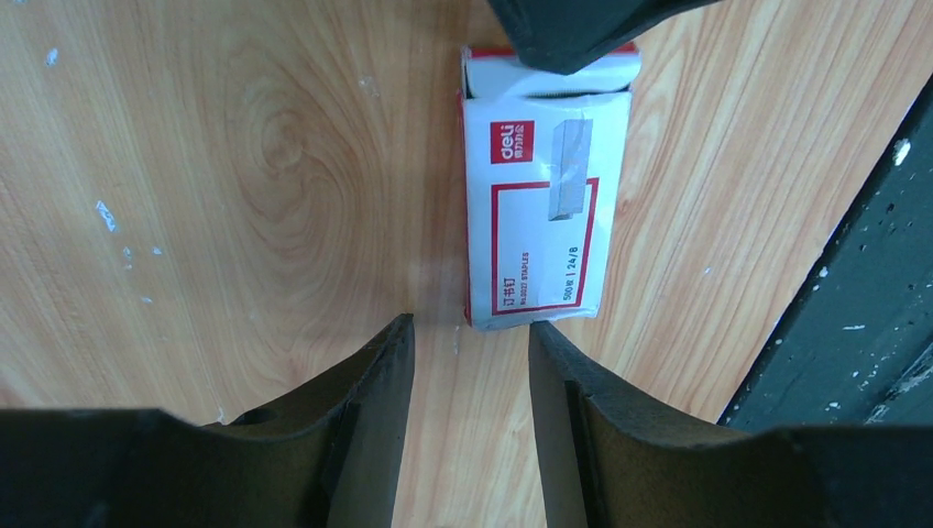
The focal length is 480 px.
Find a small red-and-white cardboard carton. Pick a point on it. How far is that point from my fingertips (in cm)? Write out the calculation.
Where the fingertips would meet: at (470, 324), depth ~ 14.9 cm
Small red-and-white cardboard carton: at (544, 220), depth ~ 12.2 cm
Ahead = object depth - fingertip depth = 12.2 - 14.9 = -2.7 cm
Right of the fingertips ~ 1.9 cm
Down from the fingertips ~ -3.0 cm
Distance = sqrt(ahead**2 + right**2 + down**2) = sqrt((-2.7)**2 + 1.9**2 + (-3.0)**2) = 4.5 cm
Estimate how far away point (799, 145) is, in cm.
13.1
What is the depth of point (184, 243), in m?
0.13
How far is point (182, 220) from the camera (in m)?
0.12
